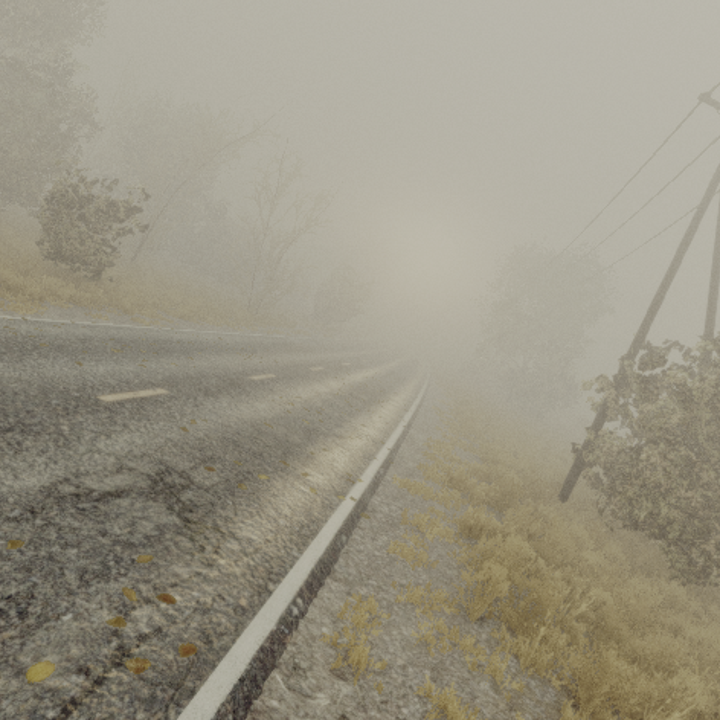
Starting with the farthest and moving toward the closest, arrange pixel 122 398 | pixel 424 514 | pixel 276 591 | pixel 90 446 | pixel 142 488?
1. pixel 424 514
2. pixel 122 398
3. pixel 90 446
4. pixel 142 488
5. pixel 276 591

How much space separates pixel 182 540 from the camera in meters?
4.83

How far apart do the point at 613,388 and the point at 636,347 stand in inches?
51.1

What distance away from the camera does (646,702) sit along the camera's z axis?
16.8 feet

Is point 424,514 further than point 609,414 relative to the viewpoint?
No

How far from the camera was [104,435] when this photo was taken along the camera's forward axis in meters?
6.16

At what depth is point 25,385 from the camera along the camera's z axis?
21.9 ft

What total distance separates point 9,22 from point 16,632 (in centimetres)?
2522

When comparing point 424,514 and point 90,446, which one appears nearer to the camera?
point 90,446

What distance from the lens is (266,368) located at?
14017mm

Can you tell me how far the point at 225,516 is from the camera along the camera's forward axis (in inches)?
218

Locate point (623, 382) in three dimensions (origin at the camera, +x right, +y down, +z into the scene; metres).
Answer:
(7.25, 0.58, 12.90)

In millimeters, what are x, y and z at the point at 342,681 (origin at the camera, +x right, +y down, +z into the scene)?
(-112, 2541, 4207)

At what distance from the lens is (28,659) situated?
10.4 feet

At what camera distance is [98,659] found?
335 cm

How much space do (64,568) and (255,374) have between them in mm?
8823

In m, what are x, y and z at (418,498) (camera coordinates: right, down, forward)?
(1.14, 2.52, 9.32)

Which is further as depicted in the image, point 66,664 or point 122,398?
point 122,398

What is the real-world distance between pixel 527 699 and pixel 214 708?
3097 mm

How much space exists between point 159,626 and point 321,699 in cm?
131

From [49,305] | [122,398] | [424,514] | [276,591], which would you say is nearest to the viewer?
[276,591]

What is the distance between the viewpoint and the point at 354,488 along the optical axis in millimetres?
7999

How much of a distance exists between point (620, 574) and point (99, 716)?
926 cm
